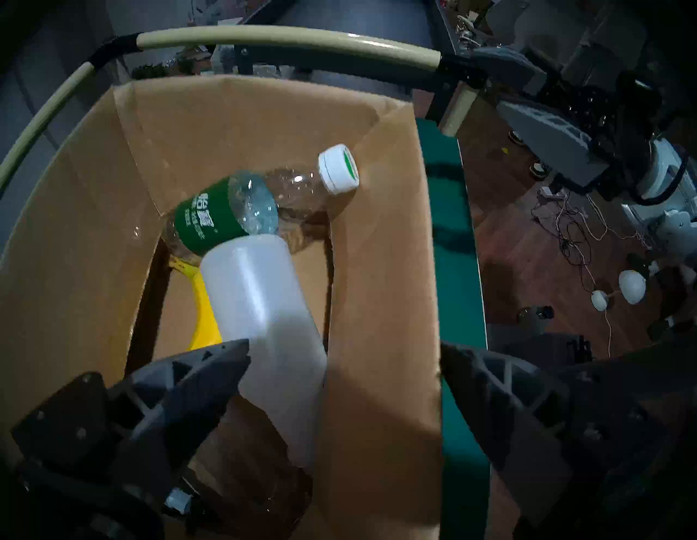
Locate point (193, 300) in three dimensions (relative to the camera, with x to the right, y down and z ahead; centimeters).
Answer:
(-15.0, 2.8, 24.7)

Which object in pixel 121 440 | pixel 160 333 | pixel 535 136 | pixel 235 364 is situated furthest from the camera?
pixel 160 333

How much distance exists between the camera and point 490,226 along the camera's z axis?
1.347 m

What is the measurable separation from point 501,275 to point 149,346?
53.62 inches

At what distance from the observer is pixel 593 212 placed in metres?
1.596

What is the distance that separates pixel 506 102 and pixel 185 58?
2.784 metres

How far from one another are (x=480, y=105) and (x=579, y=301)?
1.688 metres

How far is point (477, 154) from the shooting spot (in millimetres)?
1637

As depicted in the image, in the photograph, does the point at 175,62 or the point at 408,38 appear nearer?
the point at 408,38

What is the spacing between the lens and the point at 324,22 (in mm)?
451

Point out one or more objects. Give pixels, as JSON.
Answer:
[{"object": "white plastic bottle", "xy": [263, 301]}, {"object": "clear water bottle", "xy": [242, 210]}]

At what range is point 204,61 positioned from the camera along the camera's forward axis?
6.118 ft

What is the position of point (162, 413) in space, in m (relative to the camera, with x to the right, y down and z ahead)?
(-0.049, 0.038, 0.061)

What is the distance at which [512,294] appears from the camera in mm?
1187

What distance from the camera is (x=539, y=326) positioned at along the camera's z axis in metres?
1.004

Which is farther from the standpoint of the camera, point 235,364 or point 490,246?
point 490,246

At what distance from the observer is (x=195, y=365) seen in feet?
0.271

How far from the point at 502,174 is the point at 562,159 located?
178.0 cm
